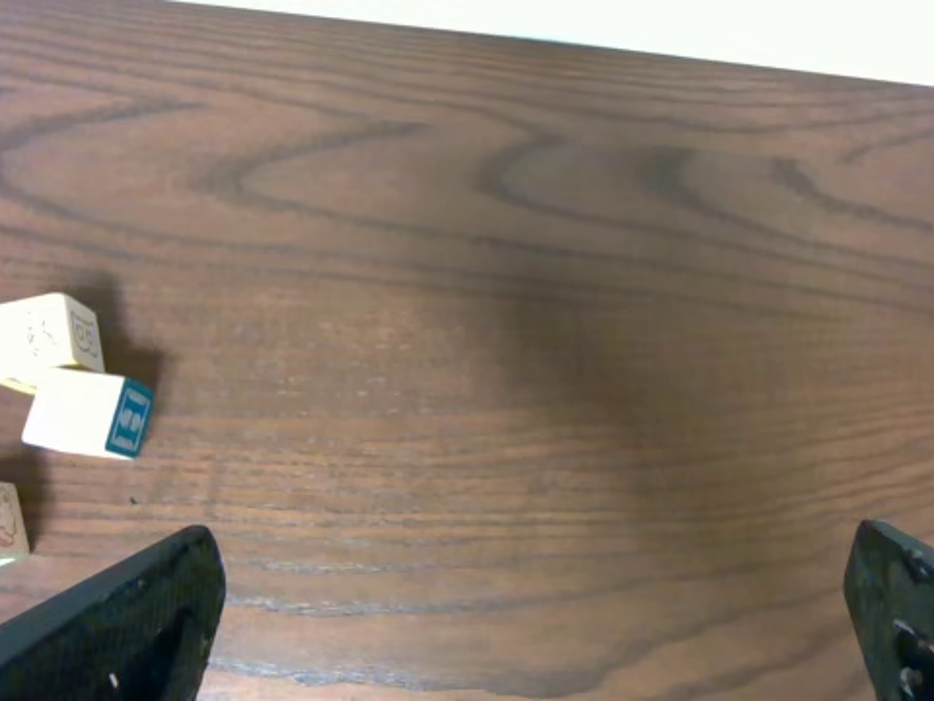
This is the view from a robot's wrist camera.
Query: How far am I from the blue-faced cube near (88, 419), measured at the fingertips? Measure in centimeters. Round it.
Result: 22 centimeters
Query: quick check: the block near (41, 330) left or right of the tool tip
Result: left
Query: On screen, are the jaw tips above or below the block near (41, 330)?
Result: below
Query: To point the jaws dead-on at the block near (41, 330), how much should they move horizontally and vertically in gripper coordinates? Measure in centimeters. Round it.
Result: left by 19 centimeters, down by 3 centimeters
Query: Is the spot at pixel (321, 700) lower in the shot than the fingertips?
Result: yes
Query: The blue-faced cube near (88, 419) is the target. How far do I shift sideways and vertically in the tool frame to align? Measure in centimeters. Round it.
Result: left by 17 centimeters, down by 5 centimeters
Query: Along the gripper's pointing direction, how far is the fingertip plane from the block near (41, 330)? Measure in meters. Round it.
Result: 0.16 meters
